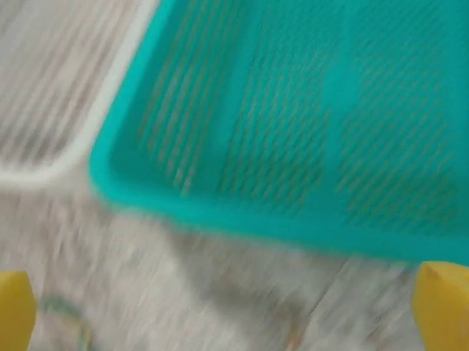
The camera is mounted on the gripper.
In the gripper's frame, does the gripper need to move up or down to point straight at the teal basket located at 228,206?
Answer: down
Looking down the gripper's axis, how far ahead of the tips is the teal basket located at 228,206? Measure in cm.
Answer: 11.0
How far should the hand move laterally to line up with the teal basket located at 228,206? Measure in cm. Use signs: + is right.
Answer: +0.4
